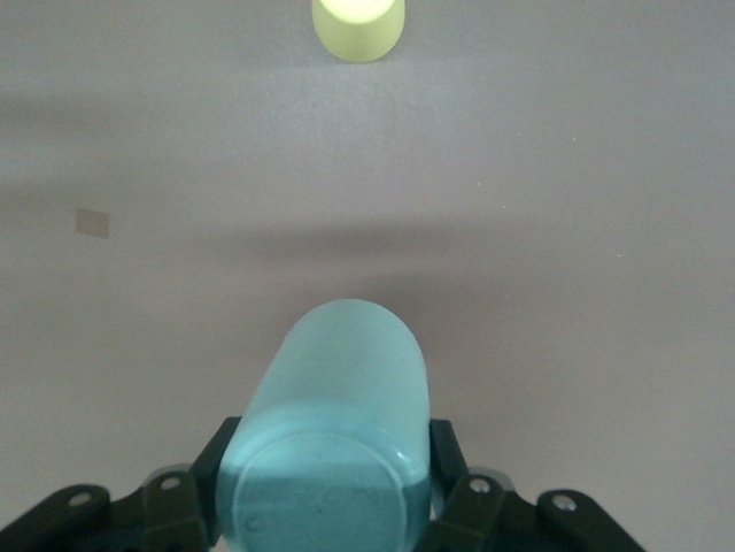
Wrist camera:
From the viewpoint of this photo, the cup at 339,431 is 11.1 centimetres away.
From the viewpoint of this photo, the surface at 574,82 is 37.8 centimetres away.
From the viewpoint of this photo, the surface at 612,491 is 49.7 centimetres away.
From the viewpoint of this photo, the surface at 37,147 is 38.6 centimetres away.
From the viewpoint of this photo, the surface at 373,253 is 41.7 centimetres away.
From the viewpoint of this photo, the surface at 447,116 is 38.5 centimetres away.
